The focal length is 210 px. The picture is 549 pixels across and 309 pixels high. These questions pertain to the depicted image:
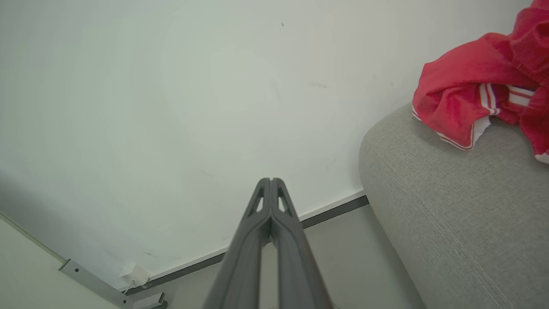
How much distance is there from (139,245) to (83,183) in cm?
31.7

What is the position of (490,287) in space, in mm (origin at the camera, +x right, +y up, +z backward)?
(189, -100, -166)

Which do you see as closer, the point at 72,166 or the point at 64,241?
the point at 72,166

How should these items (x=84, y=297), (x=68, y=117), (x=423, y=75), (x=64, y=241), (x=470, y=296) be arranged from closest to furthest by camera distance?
(x=470, y=296), (x=423, y=75), (x=68, y=117), (x=84, y=297), (x=64, y=241)

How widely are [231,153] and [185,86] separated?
0.703ft

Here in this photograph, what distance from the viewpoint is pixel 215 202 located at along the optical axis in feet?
2.384

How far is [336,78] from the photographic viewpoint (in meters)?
0.516

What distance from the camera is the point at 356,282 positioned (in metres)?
0.537

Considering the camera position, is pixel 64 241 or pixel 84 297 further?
pixel 64 241

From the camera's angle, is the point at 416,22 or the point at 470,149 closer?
the point at 470,149

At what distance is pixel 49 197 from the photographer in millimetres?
736

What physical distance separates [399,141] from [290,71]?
30.8 cm

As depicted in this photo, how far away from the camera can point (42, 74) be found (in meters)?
0.524

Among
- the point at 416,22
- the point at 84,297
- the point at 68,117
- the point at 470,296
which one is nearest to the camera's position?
the point at 470,296

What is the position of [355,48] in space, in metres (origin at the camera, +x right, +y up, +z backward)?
(0.196, 0.289, -0.480)

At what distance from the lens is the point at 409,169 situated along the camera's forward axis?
0.978 feet

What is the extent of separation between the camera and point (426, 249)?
24.1 centimetres

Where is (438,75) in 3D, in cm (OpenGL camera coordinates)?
(21.7, 12.5, -26.2)

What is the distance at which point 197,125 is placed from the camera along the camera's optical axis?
587 mm

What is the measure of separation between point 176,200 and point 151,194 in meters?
0.087

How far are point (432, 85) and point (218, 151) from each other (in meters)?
0.521

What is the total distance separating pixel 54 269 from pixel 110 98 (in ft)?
2.051

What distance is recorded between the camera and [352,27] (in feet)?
1.508
